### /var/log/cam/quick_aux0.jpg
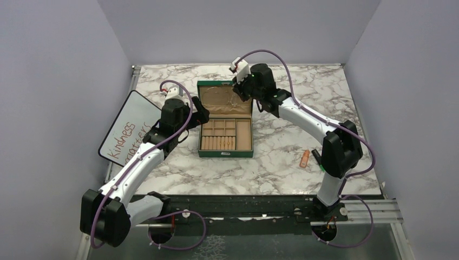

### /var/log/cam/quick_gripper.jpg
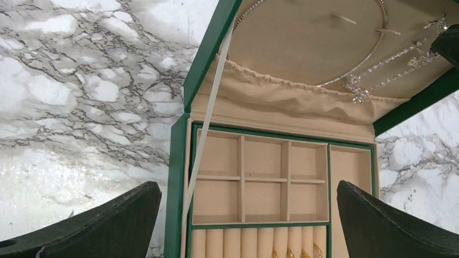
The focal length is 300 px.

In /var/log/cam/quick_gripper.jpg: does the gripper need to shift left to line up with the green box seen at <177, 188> yes
